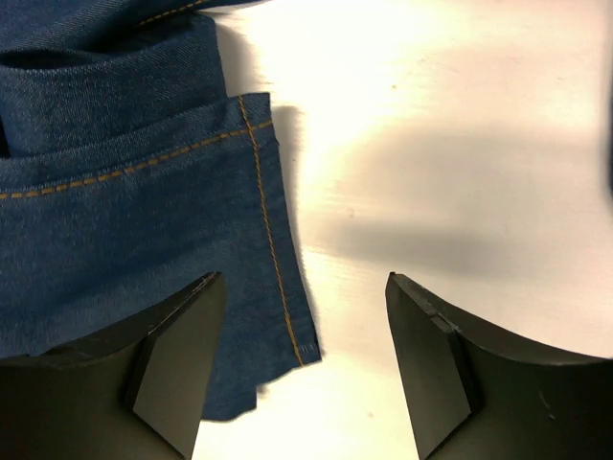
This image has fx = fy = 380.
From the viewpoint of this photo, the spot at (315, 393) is 23.5 centimeters away.
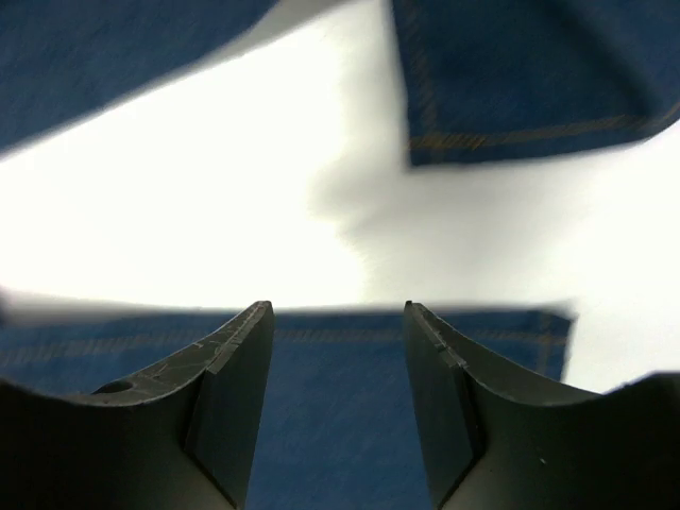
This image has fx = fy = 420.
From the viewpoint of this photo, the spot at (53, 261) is 20.4 centimeters away.
